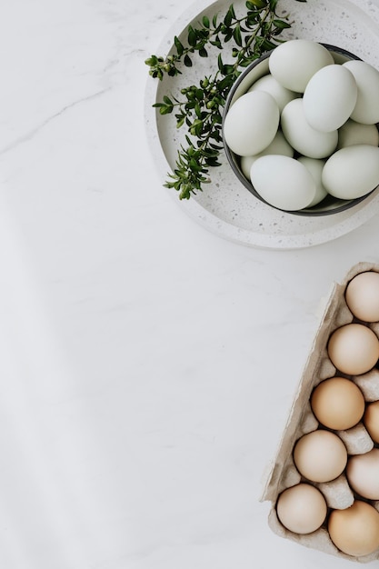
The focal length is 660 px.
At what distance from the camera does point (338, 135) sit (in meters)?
0.80

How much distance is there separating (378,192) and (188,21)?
1.10ft

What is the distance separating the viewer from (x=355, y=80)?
75 cm

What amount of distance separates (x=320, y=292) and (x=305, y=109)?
0.29 metres

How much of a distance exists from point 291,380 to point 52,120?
508 millimetres

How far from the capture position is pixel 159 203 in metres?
0.95

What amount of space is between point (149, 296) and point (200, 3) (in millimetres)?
406

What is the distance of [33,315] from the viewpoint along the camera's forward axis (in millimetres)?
967

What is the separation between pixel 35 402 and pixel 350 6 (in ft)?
2.30

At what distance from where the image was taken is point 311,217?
901mm

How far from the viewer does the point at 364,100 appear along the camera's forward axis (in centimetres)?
76

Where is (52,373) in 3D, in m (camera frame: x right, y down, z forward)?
(-0.20, 0.13, 0.97)

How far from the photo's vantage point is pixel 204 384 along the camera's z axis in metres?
0.96

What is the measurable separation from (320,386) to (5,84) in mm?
604

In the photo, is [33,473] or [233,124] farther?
[33,473]

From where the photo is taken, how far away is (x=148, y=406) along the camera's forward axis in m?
0.97

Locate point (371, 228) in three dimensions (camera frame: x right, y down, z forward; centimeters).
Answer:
(25, -8, 92)

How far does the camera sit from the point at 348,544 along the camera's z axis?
0.80 m

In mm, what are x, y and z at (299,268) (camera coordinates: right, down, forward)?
(157, -23, 940)

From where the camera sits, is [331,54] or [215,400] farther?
[215,400]
